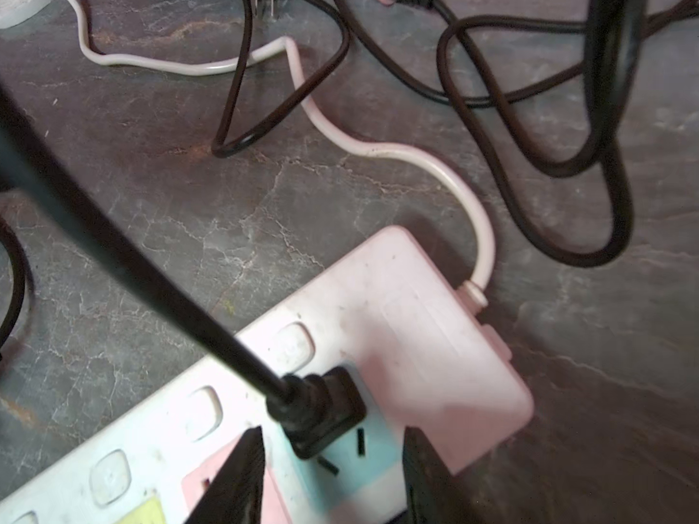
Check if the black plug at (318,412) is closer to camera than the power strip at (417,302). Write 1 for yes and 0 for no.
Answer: 1
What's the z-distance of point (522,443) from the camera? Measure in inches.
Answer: Somewhere near 4.9 inches.
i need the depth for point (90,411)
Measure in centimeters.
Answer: Around 16.1 centimeters.
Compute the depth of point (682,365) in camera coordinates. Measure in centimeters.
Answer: Maybe 12.4 centimeters.
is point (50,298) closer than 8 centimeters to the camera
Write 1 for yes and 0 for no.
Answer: 0
